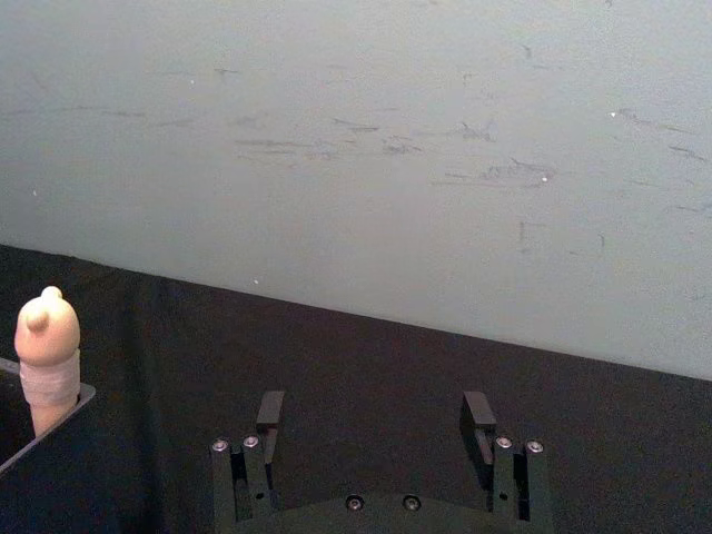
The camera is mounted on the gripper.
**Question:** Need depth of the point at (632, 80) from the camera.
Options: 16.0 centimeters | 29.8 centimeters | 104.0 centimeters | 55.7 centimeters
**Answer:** 29.8 centimeters

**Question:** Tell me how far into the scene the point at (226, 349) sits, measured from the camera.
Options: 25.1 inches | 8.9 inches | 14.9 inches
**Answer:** 14.9 inches

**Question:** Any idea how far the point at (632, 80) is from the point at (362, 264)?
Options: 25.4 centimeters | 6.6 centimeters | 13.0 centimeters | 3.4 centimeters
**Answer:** 25.4 centimeters

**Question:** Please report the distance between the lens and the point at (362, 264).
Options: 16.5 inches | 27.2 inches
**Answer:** 16.5 inches

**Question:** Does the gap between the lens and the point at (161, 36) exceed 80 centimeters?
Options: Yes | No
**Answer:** No

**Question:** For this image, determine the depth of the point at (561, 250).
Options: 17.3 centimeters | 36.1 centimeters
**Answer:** 36.1 centimeters

